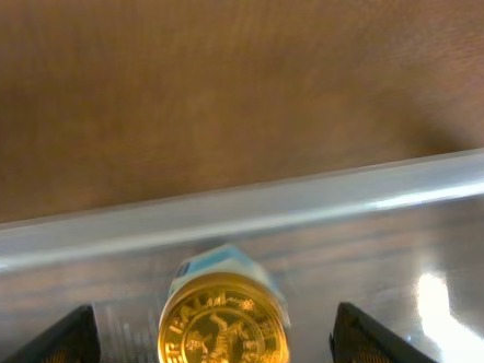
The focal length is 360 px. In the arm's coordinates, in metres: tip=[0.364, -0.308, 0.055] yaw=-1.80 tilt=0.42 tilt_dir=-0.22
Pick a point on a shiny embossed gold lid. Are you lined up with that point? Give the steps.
Shiny embossed gold lid: pixel (221, 342)
Spot straight below the gripper: (215, 310)
Gap right in the image ≈ 0.002 m
Gap up in the image ≈ -0.009 m
Image right, in the arm's axes = (cos(yaw), sin(yaw)) = (cos(-1.80), sin(-1.80)) = (-0.227, -0.974)
Image up, in the arm's axes = (-sin(yaw), cos(yaw)) = (0.974, -0.227)
Move = gap right × image right + gap up × image up = 0.002 × (-0.227, -0.974) + (-0.009) × (0.974, -0.227) = (-0.009, 0.000) m
Goal = tip + move = (0.364, -0.308) + (-0.009, 0.000) = (0.355, -0.308) m
Length of the move = √((-0.009)² + 0.000²) = 0.009 m
Lined up (within 0.02 m)? 0.009 < 0.02, so yes
